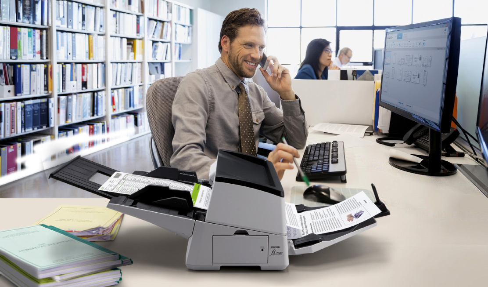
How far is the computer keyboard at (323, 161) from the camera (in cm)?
142.0
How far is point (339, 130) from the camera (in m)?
2.193
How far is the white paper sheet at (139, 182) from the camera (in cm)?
86.4
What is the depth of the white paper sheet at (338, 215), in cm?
89.1
